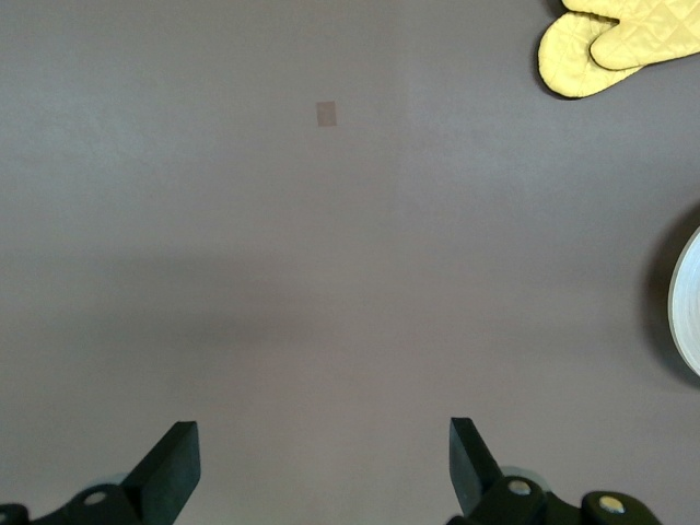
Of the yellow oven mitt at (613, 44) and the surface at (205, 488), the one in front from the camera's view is the yellow oven mitt at (613, 44).
